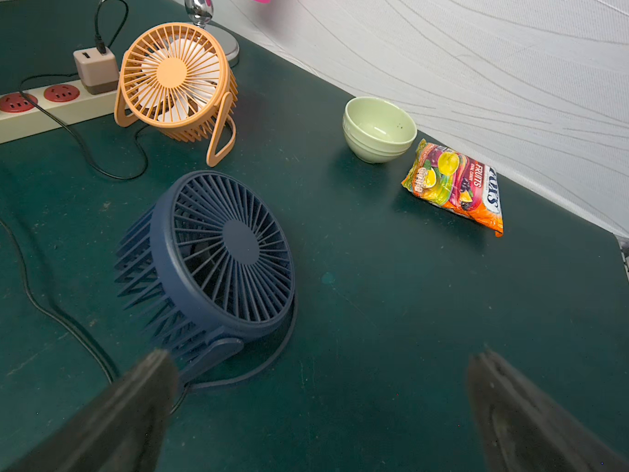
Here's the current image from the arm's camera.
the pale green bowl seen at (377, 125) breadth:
11.5 centimeters
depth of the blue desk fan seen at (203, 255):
21.3 centimeters
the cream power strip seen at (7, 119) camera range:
35.4 centimeters
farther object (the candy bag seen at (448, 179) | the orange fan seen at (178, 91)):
the candy bag
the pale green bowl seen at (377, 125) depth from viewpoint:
52.7 centimeters
